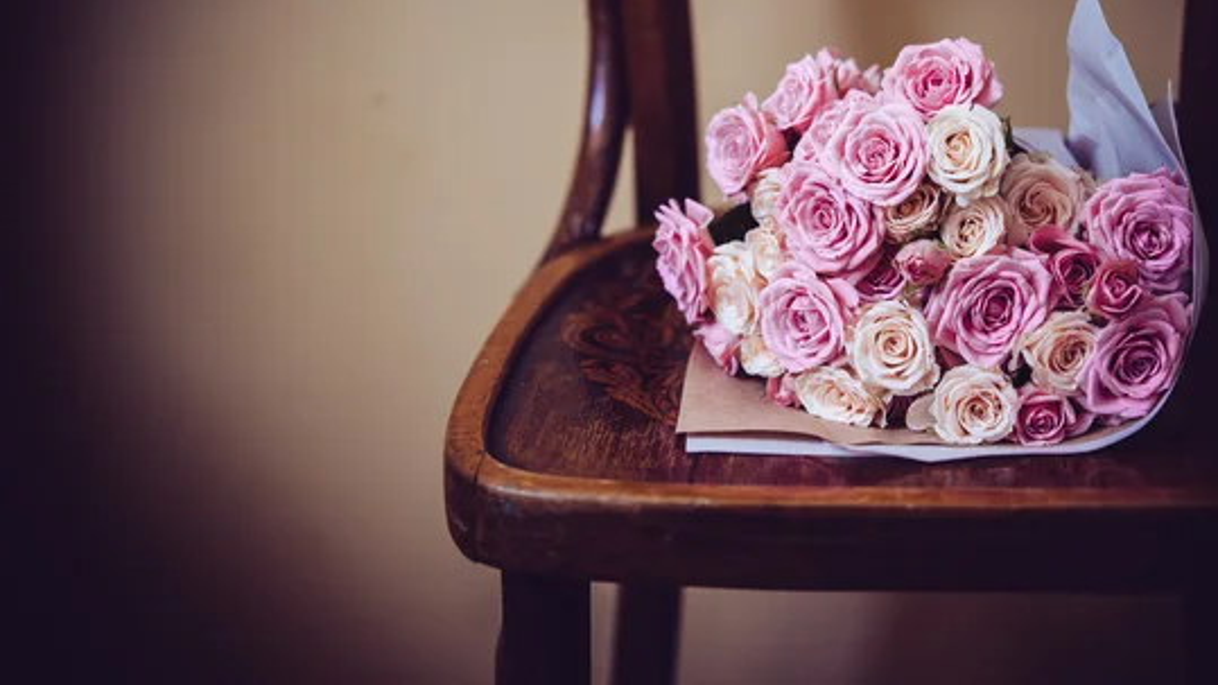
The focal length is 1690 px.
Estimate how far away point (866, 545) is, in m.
0.704
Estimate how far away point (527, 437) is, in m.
0.774
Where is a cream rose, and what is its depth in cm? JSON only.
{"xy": [968, 408], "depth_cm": 74.8}
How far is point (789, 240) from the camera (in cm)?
77.2
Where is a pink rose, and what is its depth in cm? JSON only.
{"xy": [990, 306], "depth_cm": 74.8}
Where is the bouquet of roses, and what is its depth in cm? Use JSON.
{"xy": [932, 256], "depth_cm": 75.1}
